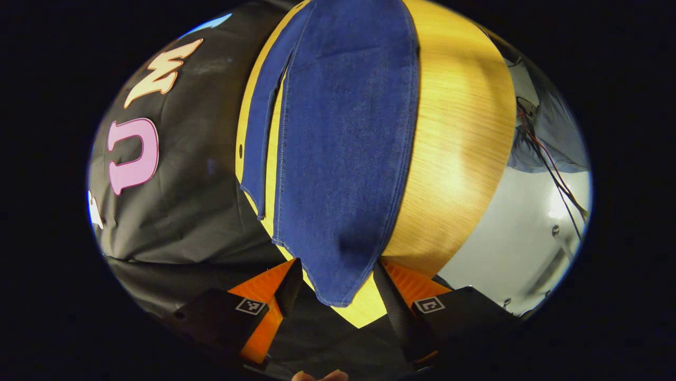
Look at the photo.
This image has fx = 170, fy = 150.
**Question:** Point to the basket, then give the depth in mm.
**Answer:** Not in frame

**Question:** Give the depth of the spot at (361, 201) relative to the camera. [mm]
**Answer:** 137

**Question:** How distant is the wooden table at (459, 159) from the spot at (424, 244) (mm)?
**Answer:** 69

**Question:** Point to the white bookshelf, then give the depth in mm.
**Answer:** White bookshelf not found

